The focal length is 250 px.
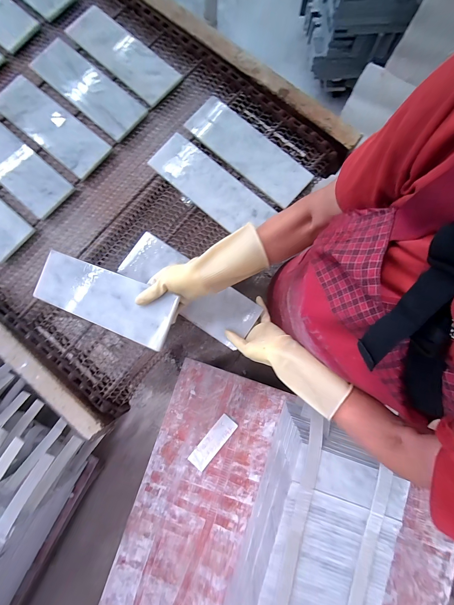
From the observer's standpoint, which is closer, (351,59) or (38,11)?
(38,11)

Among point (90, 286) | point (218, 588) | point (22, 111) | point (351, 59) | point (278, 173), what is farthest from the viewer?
point (351, 59)

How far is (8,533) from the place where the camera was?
69.7cm

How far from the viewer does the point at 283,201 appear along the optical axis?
1.887 feet

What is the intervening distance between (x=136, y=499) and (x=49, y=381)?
0.81 metres

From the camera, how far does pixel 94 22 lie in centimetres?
71.6

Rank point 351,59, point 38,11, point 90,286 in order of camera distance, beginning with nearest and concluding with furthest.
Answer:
point 90,286, point 38,11, point 351,59

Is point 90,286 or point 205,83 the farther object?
point 205,83

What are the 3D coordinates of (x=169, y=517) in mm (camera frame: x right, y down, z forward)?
(-232, 863, 1009)

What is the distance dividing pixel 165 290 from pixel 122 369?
0.23 metres

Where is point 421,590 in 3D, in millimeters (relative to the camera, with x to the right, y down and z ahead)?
(705, 1044, 911)

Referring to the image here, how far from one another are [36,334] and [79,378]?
0.458 feet

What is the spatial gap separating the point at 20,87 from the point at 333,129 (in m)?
0.81

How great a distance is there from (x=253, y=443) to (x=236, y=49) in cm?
131.8

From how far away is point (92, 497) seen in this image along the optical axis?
1187mm

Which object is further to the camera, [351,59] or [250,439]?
[351,59]

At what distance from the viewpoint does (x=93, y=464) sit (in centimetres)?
104.3

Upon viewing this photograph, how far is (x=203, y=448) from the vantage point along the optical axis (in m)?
1.03

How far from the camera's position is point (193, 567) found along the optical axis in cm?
98.6

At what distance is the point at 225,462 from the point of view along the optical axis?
3.355 feet

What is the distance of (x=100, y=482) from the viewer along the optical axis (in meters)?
1.18

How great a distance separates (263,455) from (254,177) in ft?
3.31

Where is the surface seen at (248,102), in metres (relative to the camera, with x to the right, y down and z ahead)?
(0.054, -0.510, 0.641)
